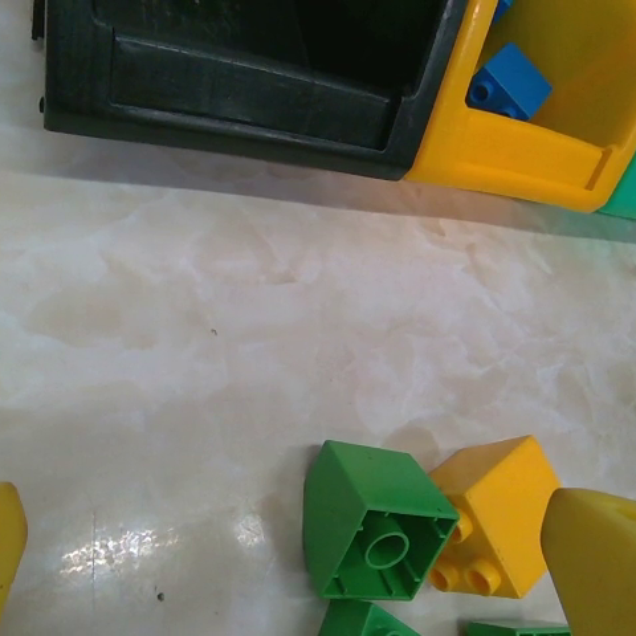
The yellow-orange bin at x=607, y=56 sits 25.5 centimeters from the gripper's fingertips.
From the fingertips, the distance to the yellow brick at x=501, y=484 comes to 8.8 centimeters.
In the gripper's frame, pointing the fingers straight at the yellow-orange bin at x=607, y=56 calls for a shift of 14.6 centimeters right and 7.8 centimeters up.
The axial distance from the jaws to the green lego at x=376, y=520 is 3.3 centimeters.
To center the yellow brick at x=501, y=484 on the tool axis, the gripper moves 6.4 centimeters right and 3.7 centimeters down.
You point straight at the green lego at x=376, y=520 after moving 2.5 centimeters right and 3.7 centimeters down.
